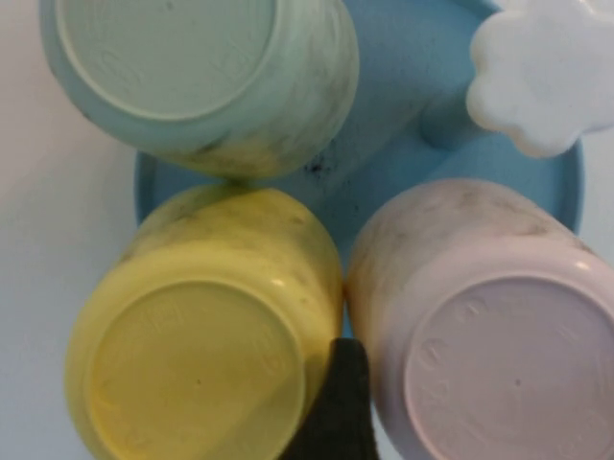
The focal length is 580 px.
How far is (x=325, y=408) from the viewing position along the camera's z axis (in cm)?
9.0

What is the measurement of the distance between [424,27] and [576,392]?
0.548 feet

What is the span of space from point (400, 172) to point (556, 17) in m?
0.131

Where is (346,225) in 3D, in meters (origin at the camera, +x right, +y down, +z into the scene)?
(0.018, -0.007, 0.245)

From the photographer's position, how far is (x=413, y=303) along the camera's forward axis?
4.60 inches

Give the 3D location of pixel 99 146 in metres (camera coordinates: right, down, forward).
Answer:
(-0.086, -0.041, 0.248)

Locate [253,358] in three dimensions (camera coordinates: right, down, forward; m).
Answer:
(-0.010, 0.023, 0.118)

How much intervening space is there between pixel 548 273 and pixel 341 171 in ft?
0.461

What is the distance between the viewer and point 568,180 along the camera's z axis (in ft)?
0.781

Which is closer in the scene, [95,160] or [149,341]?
[149,341]

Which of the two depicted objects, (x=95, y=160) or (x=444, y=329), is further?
(x=95, y=160)

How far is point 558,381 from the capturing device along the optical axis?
114mm

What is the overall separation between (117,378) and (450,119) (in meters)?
0.139

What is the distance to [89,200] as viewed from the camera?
251 millimetres

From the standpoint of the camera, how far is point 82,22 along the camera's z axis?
11.3 centimetres

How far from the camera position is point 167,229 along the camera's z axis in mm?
135

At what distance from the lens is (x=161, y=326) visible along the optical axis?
0.119 meters

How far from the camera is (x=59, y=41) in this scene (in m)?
0.115

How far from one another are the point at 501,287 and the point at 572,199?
0.485 ft

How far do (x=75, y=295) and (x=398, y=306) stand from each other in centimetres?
18.1
